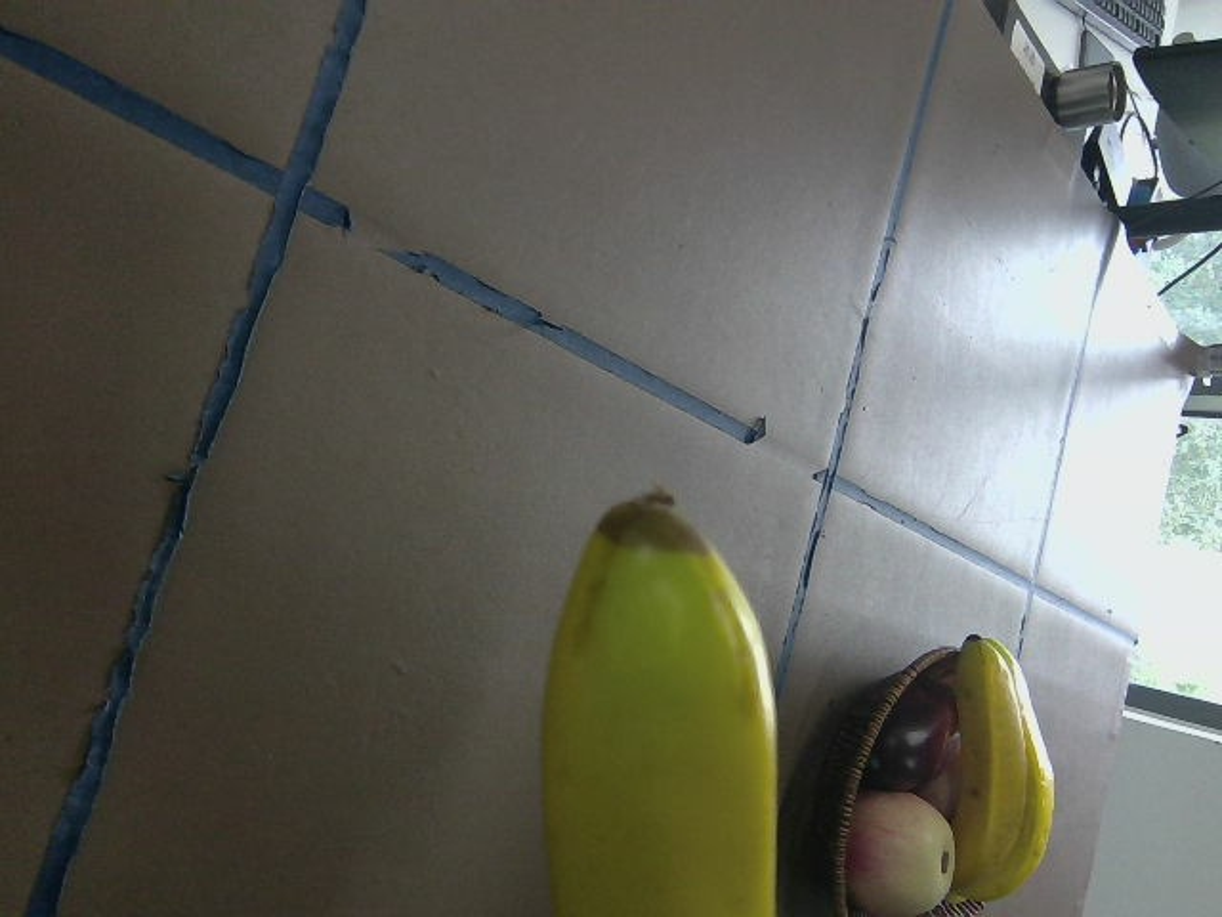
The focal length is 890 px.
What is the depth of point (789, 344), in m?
0.552
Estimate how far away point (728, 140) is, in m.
0.493
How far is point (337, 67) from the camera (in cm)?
33.3
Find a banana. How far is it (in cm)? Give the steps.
Location: (986, 826)
Endpoints: (961, 766), (1026, 768)
Size in pixels = √((1026 - 961)² + (768 - 766)²) = 65 px
Actual size ≈ 4.5 cm
Distance = focal length × actual size / size in pixels = 890 × 4.5 / 65 = 61.6 cm
